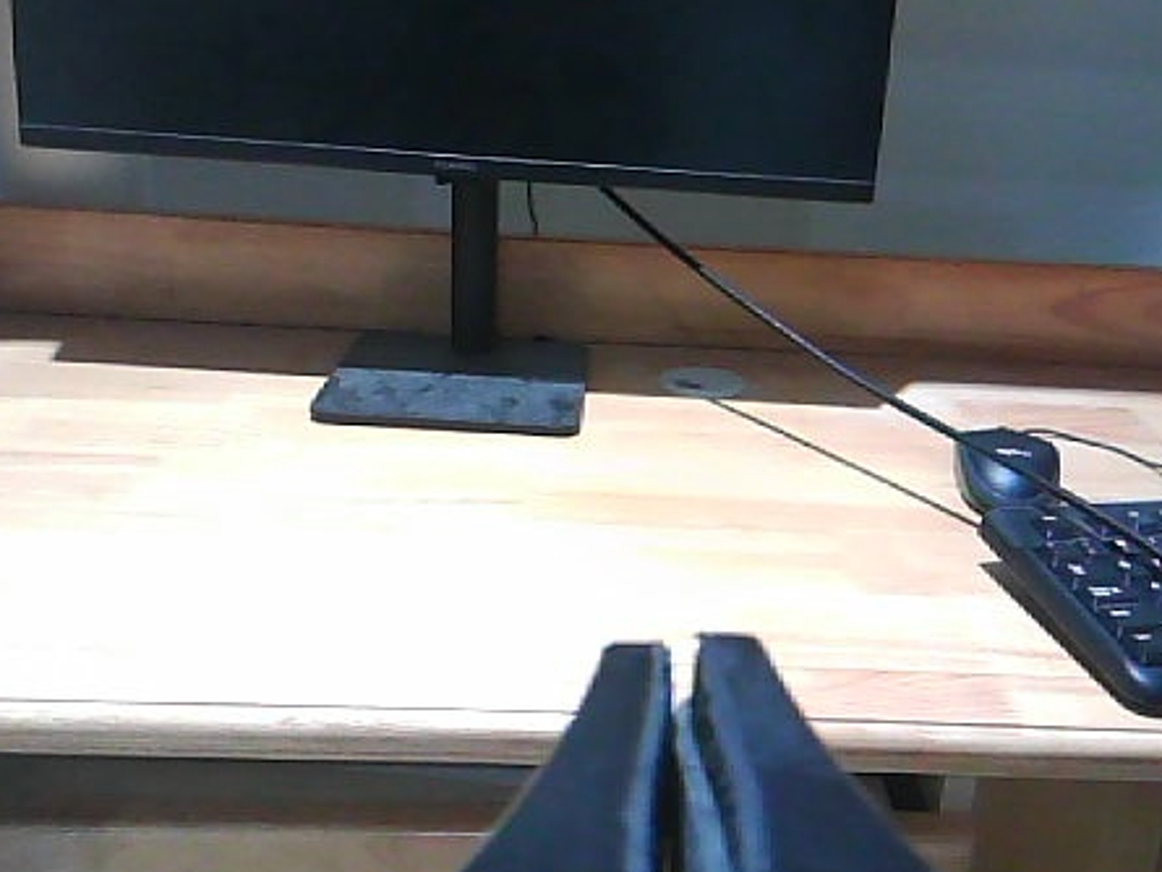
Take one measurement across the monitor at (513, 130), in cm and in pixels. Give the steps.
Real size ≈ 55.3 cm
Edge pixels: (19, 130), (881, 130)
Size in the image = 881 − 19 = 862 px
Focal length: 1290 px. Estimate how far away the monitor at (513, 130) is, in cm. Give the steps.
Depth = focal length × real size / size in the image = 1290 × 55.3 / 862 = 82.8 cm
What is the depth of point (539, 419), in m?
0.871
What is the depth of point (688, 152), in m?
0.845
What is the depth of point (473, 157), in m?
0.842
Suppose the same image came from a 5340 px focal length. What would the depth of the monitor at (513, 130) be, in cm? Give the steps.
Depth = focal length × real size / size in the image = 5340 × 55.3 / 862 = 342.6 cm
